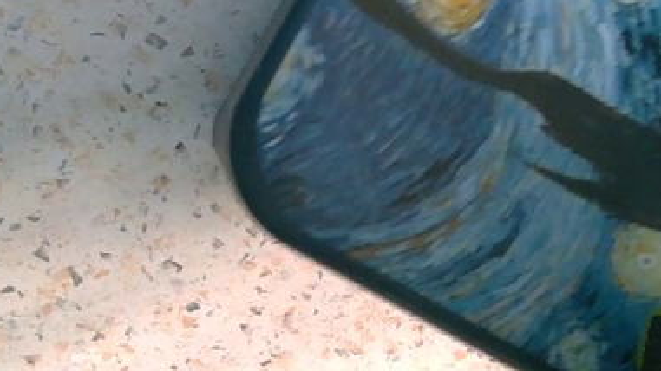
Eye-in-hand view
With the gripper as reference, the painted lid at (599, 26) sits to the right.
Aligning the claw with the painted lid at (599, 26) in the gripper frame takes 4.7 centimeters right and 3.5 centimeters up.
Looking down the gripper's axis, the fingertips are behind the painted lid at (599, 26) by 3.1 centimeters.
